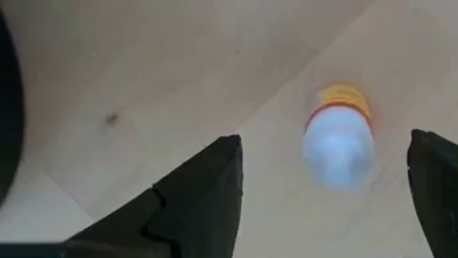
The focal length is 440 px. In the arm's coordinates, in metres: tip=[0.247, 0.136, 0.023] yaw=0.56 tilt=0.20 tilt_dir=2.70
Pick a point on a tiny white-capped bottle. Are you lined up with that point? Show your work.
Tiny white-capped bottle: at (339, 136)
Going straight down, the gripper lands at: (322, 143)
Gap right in the picture ≈ 0.004 m
Gap up in the picture ≈ 0.003 m
Picture right, in the arm's axes = (cos(yaw), sin(yaw)) = (cos(0.56), sin(0.56)) = (0.847, 0.531)
Picture up, in the arm's axes = (-sin(yaw), cos(yaw)) = (-0.531, 0.847)
Move = gap right × picture right + gap up × picture up = 0.004 × (0.847, 0.531) + 0.003 × (-0.531, 0.847) = (0.002, 0.005) m
Target = tip + move = (0.247, 0.136) + (0.002, 0.005) = (0.249, 0.141) m
Distance to move = √(0.002² + 0.005²) = 0.005 m
Lined up (within 0.02 m)? 0.005 < 0.02, so yes
